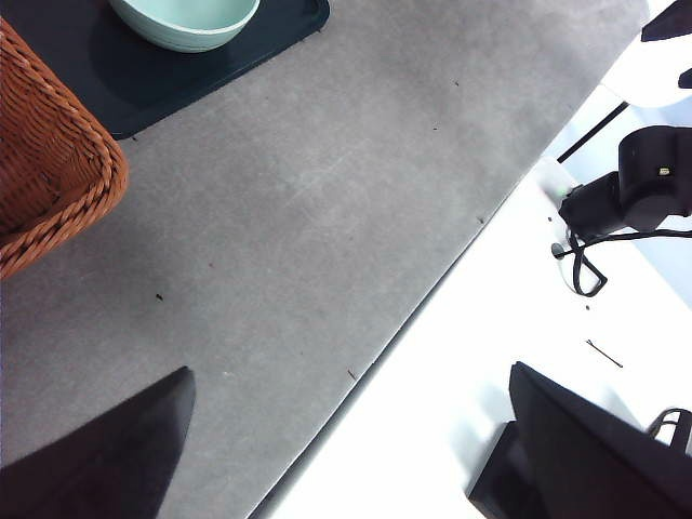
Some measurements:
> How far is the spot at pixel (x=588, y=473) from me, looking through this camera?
Looks like 8.7 cm.
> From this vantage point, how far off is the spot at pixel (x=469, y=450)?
Roughly 42.0 cm.
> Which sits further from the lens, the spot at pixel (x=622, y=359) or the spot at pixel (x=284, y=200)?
Probably the spot at pixel (x=622, y=359).
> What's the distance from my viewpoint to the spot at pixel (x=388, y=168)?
It's about 47.3 cm away.
